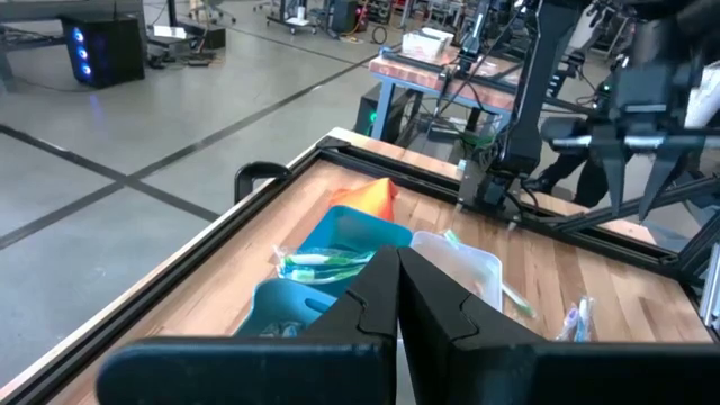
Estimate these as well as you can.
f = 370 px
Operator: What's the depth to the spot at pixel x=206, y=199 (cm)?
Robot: 198
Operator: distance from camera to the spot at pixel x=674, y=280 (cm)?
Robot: 66
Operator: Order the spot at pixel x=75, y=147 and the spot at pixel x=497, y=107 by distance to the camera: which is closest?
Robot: spot at pixel x=497, y=107
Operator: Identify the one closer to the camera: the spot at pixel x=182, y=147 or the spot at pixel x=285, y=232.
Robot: spot at pixel x=285, y=232
